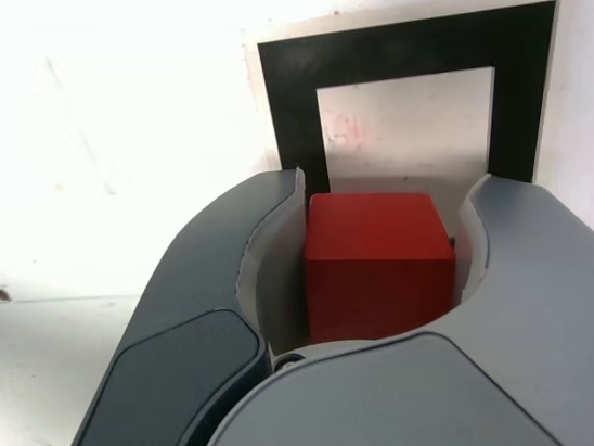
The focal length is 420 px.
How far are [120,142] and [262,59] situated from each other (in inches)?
2.70

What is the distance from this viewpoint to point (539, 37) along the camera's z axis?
0.135 metres

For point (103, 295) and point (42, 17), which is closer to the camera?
point (42, 17)

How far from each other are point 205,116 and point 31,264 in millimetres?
126

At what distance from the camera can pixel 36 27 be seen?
0.492 ft

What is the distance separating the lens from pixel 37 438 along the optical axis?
306 millimetres

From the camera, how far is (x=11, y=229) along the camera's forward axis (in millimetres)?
202

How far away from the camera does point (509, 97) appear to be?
0.482 feet

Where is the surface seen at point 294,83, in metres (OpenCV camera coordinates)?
(-0.001, -0.051, 0.152)

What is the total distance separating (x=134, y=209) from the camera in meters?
0.189

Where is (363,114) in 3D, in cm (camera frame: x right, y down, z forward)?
(2.5, -4.0, 15.5)

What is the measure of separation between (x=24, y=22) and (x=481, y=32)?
15.9cm

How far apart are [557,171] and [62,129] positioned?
197mm

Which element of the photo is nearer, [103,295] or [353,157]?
[353,157]

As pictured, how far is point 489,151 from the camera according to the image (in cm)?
15.8

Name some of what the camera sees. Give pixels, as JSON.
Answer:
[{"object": "red cube", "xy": [376, 260]}]

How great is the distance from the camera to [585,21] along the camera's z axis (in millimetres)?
132
